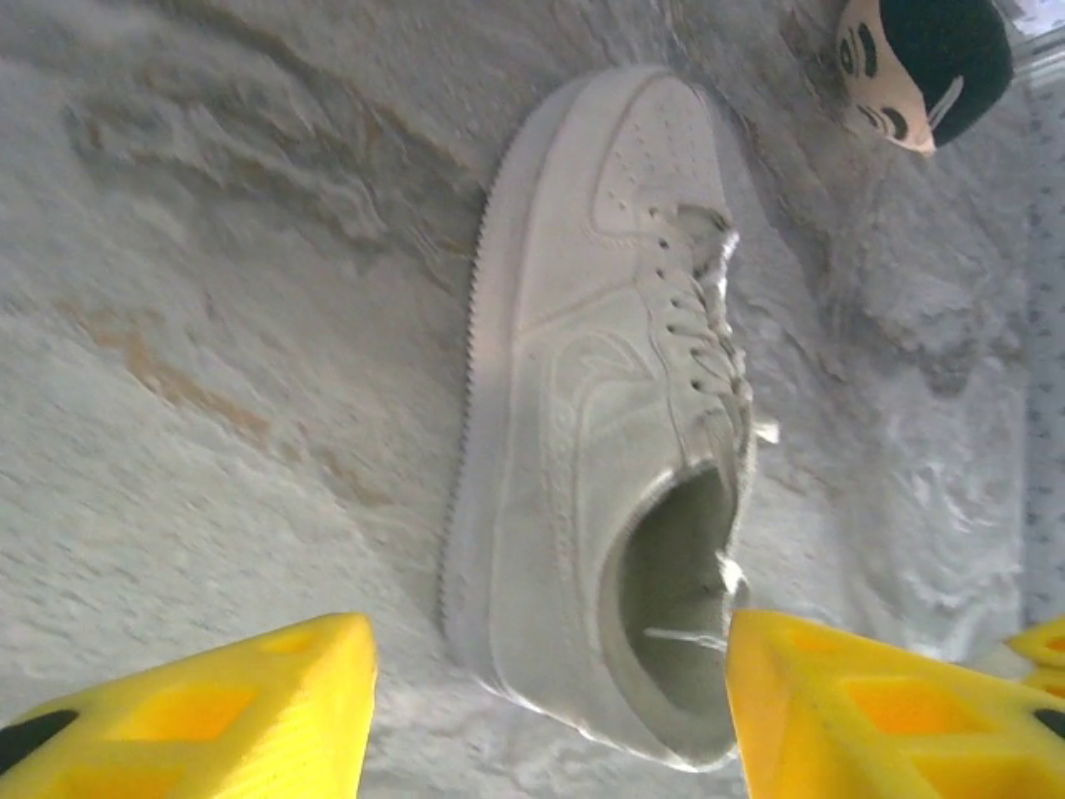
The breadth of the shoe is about 0.116 m.
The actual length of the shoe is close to 0.265 m.
